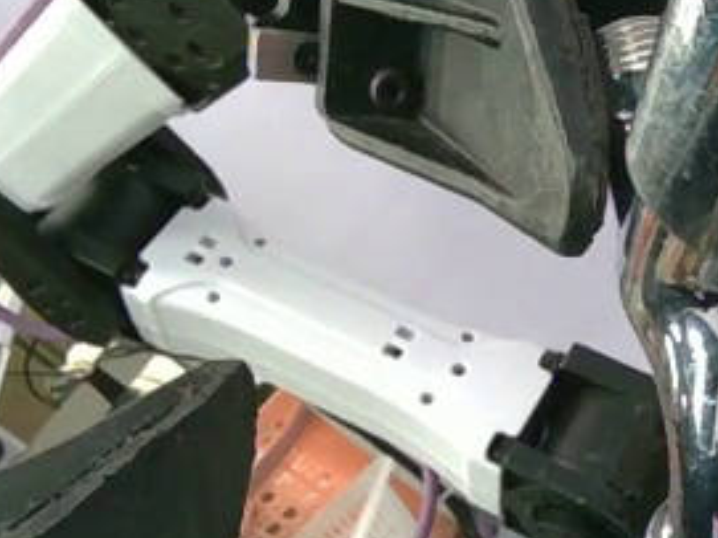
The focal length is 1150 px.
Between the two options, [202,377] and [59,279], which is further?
[59,279]

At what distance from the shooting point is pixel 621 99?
0.475 ft

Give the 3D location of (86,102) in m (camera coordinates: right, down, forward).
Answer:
(-0.096, -0.061, 0.437)

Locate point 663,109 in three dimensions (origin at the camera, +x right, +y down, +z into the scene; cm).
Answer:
(2.8, -1.5, 10.3)

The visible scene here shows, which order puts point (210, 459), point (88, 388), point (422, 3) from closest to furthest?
point (210, 459)
point (422, 3)
point (88, 388)

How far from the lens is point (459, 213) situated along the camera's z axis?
79.1 centimetres

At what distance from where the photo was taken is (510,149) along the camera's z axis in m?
0.162

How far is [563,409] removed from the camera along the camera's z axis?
0.472 meters

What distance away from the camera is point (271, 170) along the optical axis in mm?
809

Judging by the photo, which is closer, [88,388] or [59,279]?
[59,279]

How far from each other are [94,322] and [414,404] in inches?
6.43

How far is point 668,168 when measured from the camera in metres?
0.105

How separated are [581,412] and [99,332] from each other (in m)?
0.233

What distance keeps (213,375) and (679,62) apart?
0.073 metres

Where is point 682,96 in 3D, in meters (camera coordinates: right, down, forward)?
(0.029, -0.015, 0.099)

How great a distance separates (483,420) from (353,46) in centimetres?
29.5

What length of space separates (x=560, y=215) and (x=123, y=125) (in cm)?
31.9

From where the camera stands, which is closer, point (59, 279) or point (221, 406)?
point (221, 406)

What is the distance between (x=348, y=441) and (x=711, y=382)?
2.550ft

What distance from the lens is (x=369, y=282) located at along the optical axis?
32.83 inches

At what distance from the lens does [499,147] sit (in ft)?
0.546

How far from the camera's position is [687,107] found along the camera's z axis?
0.099 meters

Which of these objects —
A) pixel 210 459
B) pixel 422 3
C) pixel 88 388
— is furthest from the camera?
pixel 88 388
